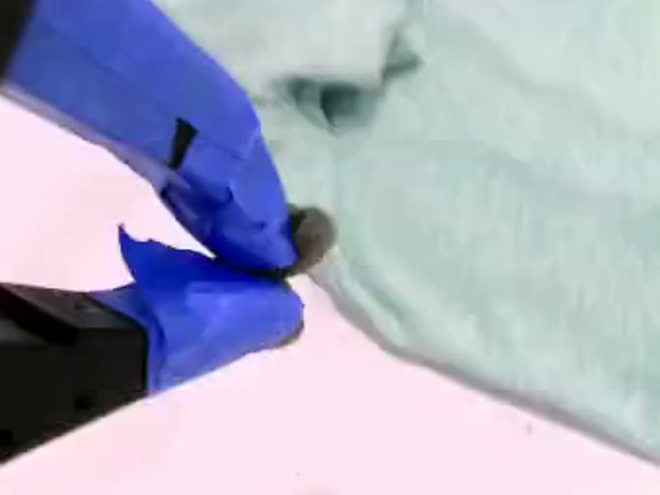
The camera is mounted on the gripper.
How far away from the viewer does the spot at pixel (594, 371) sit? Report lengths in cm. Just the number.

17.0

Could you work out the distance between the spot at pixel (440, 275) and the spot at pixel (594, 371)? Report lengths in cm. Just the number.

4.2

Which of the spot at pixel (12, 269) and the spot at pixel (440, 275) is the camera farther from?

spot at pixel (12, 269)

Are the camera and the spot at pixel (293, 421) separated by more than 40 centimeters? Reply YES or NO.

NO

